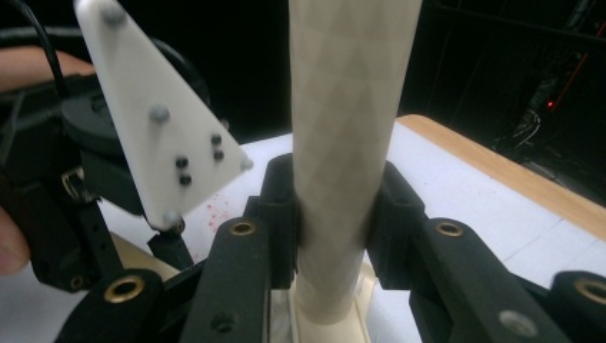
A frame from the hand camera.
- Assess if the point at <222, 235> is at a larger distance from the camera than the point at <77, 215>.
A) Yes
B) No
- B) No
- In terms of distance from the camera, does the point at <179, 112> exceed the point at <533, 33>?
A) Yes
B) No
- B) No
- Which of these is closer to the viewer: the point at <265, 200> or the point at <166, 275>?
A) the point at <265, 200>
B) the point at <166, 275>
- A) the point at <265, 200>
